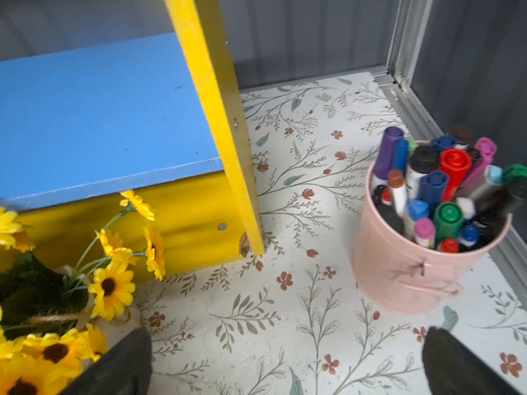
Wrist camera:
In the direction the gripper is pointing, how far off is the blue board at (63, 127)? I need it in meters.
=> 0.154 meters
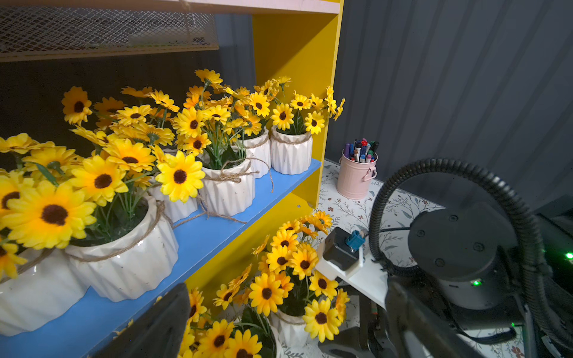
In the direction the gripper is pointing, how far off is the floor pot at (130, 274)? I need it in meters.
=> 0.081 meters
